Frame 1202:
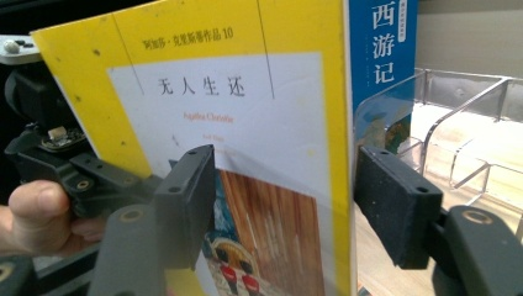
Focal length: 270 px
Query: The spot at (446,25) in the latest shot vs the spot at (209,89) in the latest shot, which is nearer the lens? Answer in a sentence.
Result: Of the spot at (446,25) in the latest shot and the spot at (209,89) in the latest shot, the camera is closer to the spot at (209,89) in the latest shot.
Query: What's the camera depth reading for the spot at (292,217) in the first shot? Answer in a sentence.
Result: The camera sees the spot at (292,217) in the first shot at a depth of 11.1 cm.
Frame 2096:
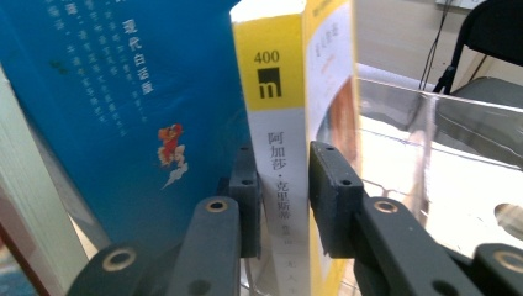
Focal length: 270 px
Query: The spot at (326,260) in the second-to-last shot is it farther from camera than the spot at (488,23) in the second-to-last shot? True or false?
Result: false
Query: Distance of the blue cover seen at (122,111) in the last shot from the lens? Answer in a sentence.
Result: The blue cover seen at (122,111) in the last shot appears at a camera distance of 12.1 cm.
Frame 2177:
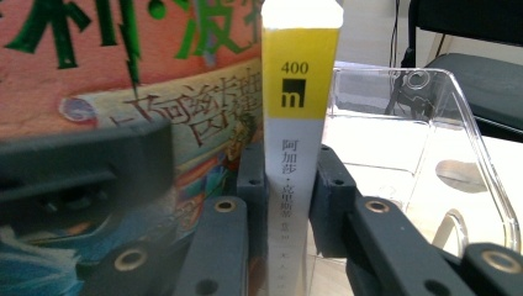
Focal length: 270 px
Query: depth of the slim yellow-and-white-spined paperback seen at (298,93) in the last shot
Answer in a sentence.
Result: The camera sees the slim yellow-and-white-spined paperback seen at (298,93) in the last shot at a depth of 6.4 cm.
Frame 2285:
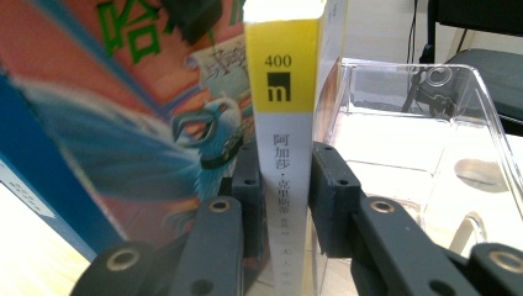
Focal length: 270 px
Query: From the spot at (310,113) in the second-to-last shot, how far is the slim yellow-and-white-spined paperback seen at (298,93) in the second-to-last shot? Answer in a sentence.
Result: Between the spot at (310,113) in the second-to-last shot and the slim yellow-and-white-spined paperback seen at (298,93) in the second-to-last shot, the distance is 0.6 cm.
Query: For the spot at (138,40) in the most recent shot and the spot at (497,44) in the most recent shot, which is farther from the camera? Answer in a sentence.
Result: Checking the spot at (138,40) in the most recent shot against the spot at (497,44) in the most recent shot, the farther from the camera turns out to be the spot at (497,44) in the most recent shot.
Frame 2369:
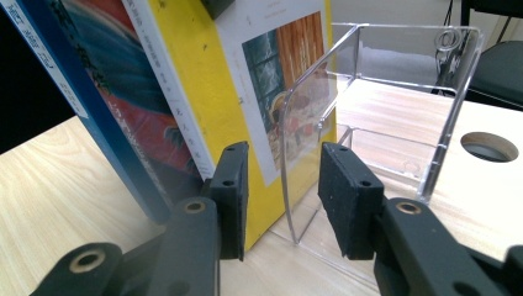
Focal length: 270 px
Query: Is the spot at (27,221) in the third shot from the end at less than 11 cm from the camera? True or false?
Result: true
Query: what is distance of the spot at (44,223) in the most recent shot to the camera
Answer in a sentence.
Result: Measured from the camera, the spot at (44,223) in the most recent shot is 28.7 cm away.
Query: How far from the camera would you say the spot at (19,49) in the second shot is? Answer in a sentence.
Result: The picture puts the spot at (19,49) in the second shot at a depth of 8.8 cm.
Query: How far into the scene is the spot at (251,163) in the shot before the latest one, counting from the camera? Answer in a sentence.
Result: Measured from the camera, the spot at (251,163) in the shot before the latest one is 8.9 cm away.
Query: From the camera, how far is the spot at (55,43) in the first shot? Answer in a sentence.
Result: The spot at (55,43) in the first shot lies at roughly 14.2 cm from the camera.
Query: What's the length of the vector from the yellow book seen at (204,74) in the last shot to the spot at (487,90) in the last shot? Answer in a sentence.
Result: The actual distance between the yellow book seen at (204,74) in the last shot and the spot at (487,90) in the last shot is close to 92.7 cm.
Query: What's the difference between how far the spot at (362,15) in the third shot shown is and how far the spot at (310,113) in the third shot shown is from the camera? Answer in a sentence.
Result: The depth of the spot at (362,15) in the third shot shown minus the depth of the spot at (310,113) in the third shot shown comes out to 117.7 cm.
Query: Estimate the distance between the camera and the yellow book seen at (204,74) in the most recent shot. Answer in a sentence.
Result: The distance from the camera to the yellow book seen at (204,74) in the most recent shot is 15.2 cm.
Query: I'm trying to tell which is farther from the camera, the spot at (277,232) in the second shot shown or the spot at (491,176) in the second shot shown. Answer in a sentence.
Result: Of the spot at (277,232) in the second shot shown and the spot at (491,176) in the second shot shown, the more distant from the viewpoint is the spot at (491,176) in the second shot shown.
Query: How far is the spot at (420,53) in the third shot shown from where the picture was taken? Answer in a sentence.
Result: From where the picture was taken, the spot at (420,53) in the third shot shown is about 125.8 cm away.
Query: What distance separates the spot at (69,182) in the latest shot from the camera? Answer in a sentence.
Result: In camera coordinates, the spot at (69,182) in the latest shot has a depth of 33.1 cm.
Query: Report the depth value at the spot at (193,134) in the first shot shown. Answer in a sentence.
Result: The estimated depth of the spot at (193,134) in the first shot shown from the camera is 11.0 cm.
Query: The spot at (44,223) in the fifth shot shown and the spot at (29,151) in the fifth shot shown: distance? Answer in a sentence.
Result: The spot at (44,223) in the fifth shot shown and the spot at (29,151) in the fifth shot shown sit about 18.0 cm from each other.
